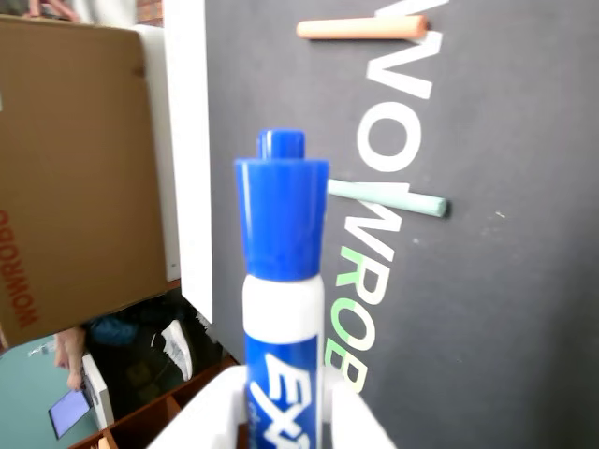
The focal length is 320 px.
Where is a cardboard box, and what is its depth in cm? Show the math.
Pixel: (75, 168)
Opposite edges: (85, 24), (85, 321)
Size in pixels = 321 - 24 = 297 px
True size: about 39.6 cm
Distance from the camera = focal length * true size / size in pixels = 320 * 39.6 / 297 = 42.7 cm
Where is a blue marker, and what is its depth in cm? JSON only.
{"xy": [282, 266], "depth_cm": 8.6}
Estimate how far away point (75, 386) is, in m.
1.398
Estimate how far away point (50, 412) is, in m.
1.526
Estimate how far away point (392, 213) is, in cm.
19.6
